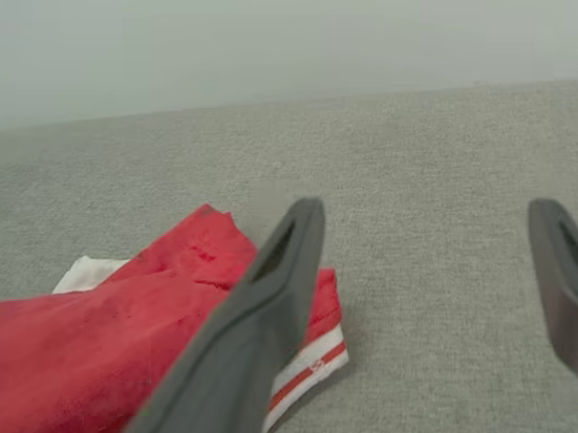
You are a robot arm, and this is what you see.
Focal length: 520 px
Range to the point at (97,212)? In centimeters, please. 37.5 cm
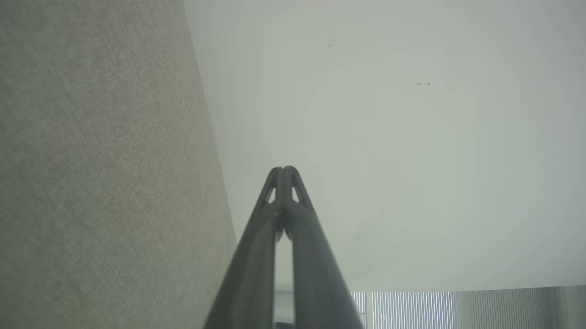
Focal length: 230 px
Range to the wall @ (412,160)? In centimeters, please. 68.7 cm
